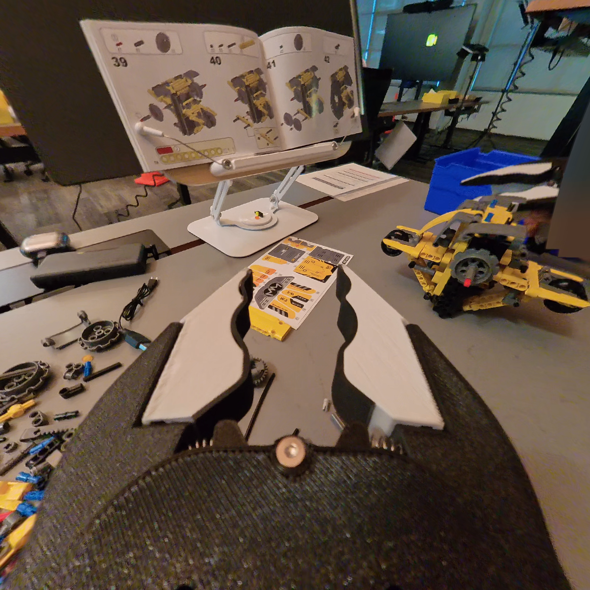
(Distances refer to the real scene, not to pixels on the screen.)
- Report the point-to-point distance between the point at 99,222 and the point at 324,244.
- Approximately 2366mm.
- Tell me the distance between the camera and the point at 102,196.
- Around 2454mm.
- What's the distance to the point at 324,244 from the camera position?
- Close to 441mm.
